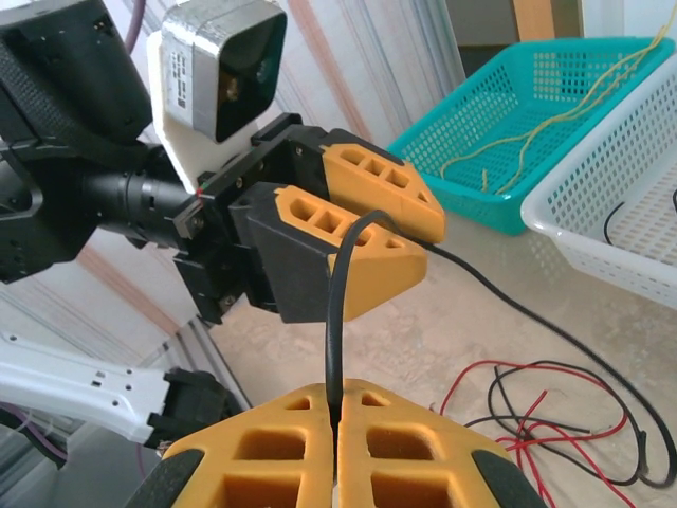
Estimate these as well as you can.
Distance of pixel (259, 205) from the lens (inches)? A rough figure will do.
Pixel (259, 205) sits about 6in away.
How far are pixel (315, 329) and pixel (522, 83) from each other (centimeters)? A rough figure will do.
About 56cm, straight-line.
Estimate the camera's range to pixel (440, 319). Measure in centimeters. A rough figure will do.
Its depth is about 53cm.
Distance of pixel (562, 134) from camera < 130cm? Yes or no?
yes
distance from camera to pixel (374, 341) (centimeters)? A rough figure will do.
It's about 56cm away.
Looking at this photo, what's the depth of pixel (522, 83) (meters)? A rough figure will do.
Approximately 0.73m.
